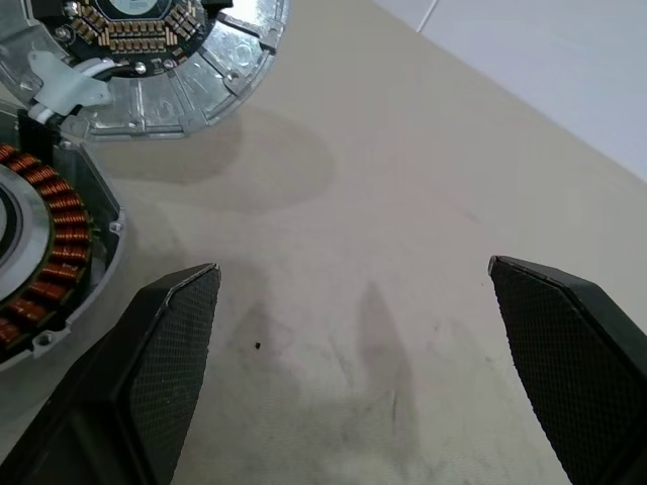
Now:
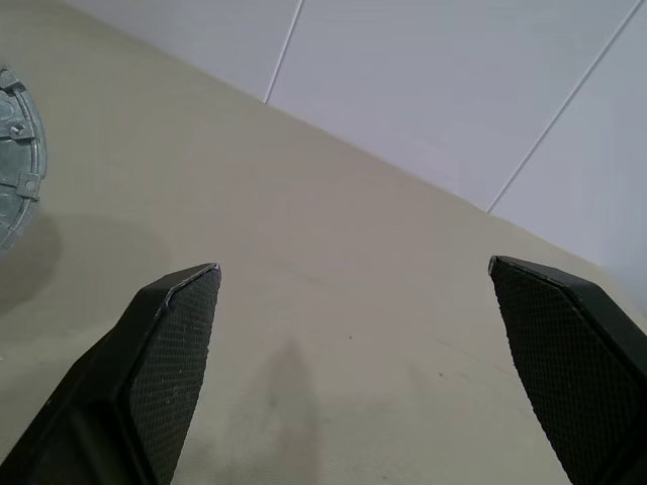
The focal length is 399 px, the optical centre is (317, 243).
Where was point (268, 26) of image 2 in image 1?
out of view
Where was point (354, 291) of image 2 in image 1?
[514, 237]
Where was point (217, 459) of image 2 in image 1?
[388, 364]
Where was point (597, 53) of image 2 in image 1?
out of view
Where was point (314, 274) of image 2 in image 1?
[474, 210]
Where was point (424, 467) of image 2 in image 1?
hidden
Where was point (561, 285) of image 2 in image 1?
on the gripper
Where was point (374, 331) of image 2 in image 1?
hidden
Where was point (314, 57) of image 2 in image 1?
out of view
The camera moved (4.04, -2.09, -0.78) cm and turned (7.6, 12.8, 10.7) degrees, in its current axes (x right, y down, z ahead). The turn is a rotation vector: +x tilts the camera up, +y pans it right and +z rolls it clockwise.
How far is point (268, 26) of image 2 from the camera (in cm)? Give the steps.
In image 1: out of view, so can't triangulate
Depth by eye ≈ 56.4 cm
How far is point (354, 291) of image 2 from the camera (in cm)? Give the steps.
In image 1: (514, 237)
Lens distortion: small
With the camera's turn undone = (514, 237) rotated by (-7.6, -12.8, -10.7) degrees = (414, 263)
Parallax in x = 414 - 354 = 60 px
Pixels from centre = 414 - 317 = 97 px
Depth = (focal length * move right - pixels from centre * move ahead) / parallax = (399 * 4.04 - 97 * (-0.78)) / 60 = (1611.96 - (-75.66)) / 60 = 1687.62 / 60 = 28.1 cm
